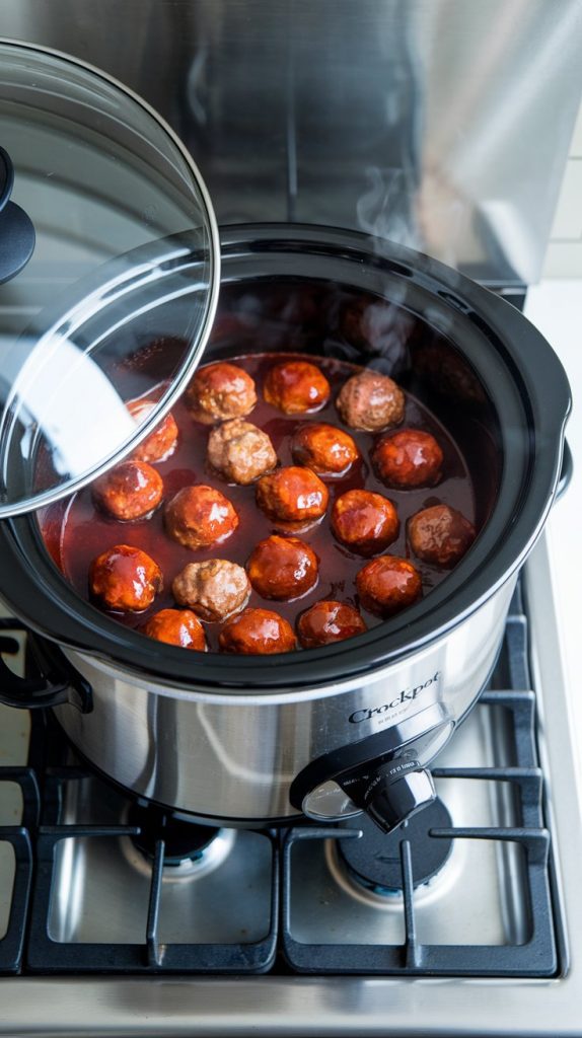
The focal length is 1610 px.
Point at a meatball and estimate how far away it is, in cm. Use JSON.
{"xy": [213, 589], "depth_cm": 88.6}
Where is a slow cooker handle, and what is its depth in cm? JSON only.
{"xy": [565, 471], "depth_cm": 89.1}
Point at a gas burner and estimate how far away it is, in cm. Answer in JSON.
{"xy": [386, 850], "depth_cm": 93.0}
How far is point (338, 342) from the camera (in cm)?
101.7
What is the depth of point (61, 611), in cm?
79.2
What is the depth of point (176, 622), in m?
0.861
